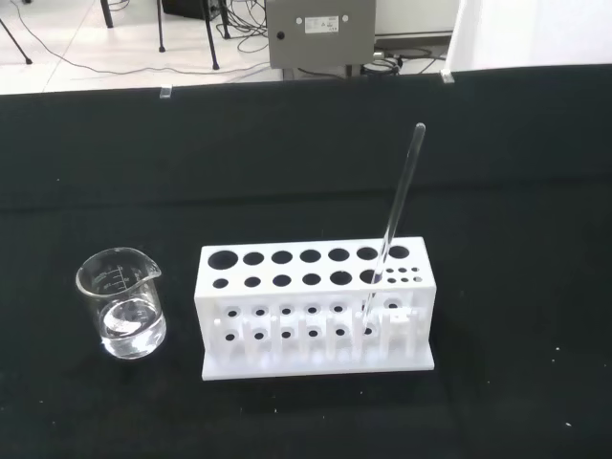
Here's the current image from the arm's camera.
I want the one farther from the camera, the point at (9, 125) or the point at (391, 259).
point at (9, 125)
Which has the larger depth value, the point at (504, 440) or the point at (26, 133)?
point at (26, 133)
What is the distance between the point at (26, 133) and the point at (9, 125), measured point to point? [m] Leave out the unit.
0.045
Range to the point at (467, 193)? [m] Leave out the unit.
0.798
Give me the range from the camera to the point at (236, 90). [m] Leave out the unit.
1.036
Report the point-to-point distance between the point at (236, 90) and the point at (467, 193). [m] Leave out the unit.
0.462
